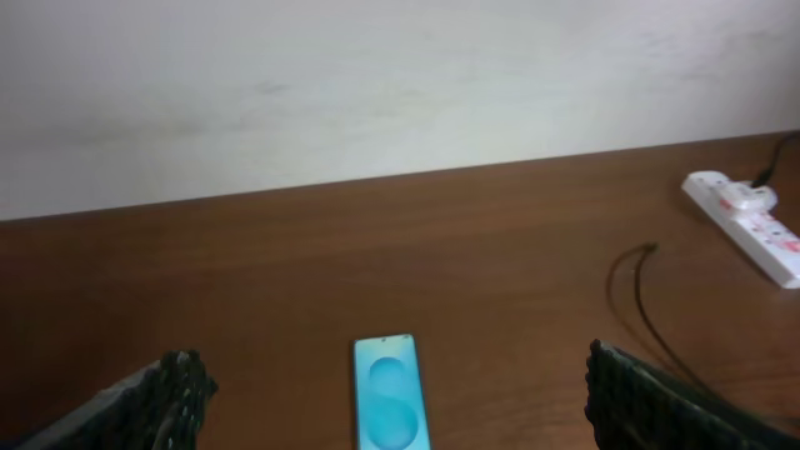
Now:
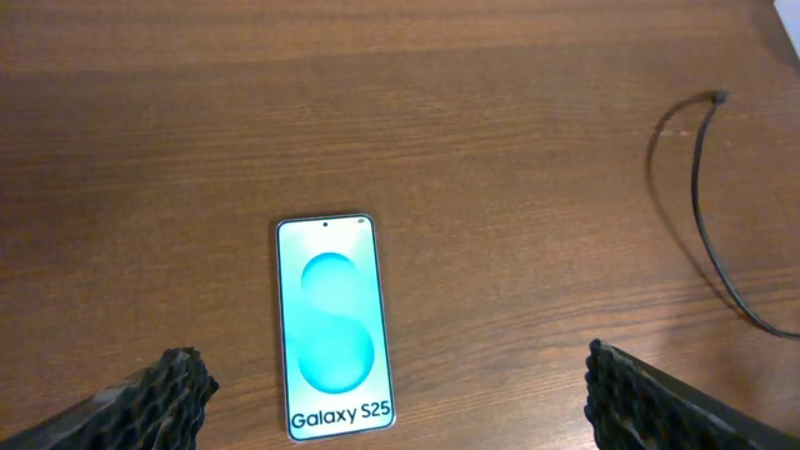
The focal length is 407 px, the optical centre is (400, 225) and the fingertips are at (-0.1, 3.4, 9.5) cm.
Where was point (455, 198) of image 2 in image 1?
[470, 321]
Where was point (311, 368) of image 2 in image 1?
[375, 435]
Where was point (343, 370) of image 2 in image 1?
[396, 437]
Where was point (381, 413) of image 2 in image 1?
out of view
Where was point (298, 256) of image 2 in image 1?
[366, 361]
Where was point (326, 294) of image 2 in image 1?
[385, 384]
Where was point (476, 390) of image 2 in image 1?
out of view
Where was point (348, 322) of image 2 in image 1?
[399, 403]
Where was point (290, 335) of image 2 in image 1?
[361, 412]
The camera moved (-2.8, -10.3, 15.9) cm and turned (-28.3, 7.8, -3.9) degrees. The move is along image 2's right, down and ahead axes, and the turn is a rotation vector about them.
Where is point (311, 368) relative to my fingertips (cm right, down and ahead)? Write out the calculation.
Same point in image 1: (375, 435)
Lens distortion: small
With the camera's turn undone = (375, 435) rotated by (28.3, -7.8, 3.9) degrees = (317, 216)
Disparity in y = 216 - 368 = -152 px
Pixels from centre = 216 - 225 = -9 px
Depth = (focal length · move down - pixels from centre · move ahead) / disparity = (407 · (-10.3) - (-9) · 15.9) / (-152) = (-4192.1 - (-143.1)) / (-152) = -4049 / (-152) = 26.6 cm
Right of the camera = (x - centre x) · depth / focal length = (311 - 400) · 26.6 / 407 = -5.8 cm
Down from the camera = (y - centre y) · depth / focal length = (368 - 225) · 26.6 / 407 = 9.3 cm
Offset = (right, down, depth) - fingertips = (-5.8, 9.3, 26.6) - (-0.1, 3.4, 9.5) = (-5.7, 5.9, 17.1) cm
Is that point where the fingertips would close? no
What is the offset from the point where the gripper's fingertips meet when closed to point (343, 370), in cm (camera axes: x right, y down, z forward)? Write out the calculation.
Same point in image 1: (396, 437)
Lens distortion: small
With the camera's turn undone = (396, 437) rotated by (28.3, -7.8, 3.9) degrees = (336, 218)
Disparity in y = 218 - 370 = -152 px
Pixels from centre = 218 - 225 = -7 px
Depth = (focal length · move down - pixels from centre · move ahead) / disparity = (407 · (-10.3) - (-7) · 15.9) / (-152) = (-4192.1 - (-111.3)) / (-152) = -4080.8 / (-152) = 26.8 cm
Right of the camera = (x - centre x) · depth / focal length = (343 - 400) · 26.8 / 407 = -3.8 cm
Down from the camera = (y - centre y) · depth / focal length = (370 - 225) · 26.8 / 407 = 9.5 cm
Offset = (right, down, depth) - fingertips = (-3.8, 9.5, 26.8) - (-0.1, 3.4, 9.5) = (-3.7, 6.1, 17.3) cm
Is that point where the fingertips would close? no
